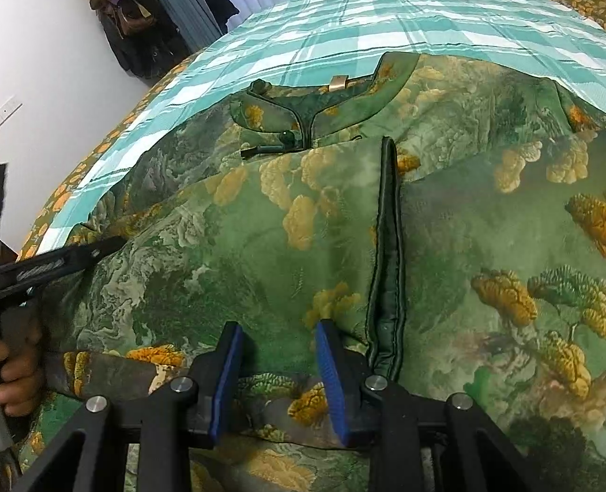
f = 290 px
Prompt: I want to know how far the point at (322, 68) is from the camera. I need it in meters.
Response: 0.309 meters

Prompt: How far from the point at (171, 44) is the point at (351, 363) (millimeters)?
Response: 2623 millimeters

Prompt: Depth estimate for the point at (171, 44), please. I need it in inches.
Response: 70.7 inches

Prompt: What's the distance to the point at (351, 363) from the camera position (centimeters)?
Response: 8.9 centimeters

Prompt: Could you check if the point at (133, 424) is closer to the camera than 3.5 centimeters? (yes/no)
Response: no

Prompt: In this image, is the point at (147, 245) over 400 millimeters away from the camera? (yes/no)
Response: no

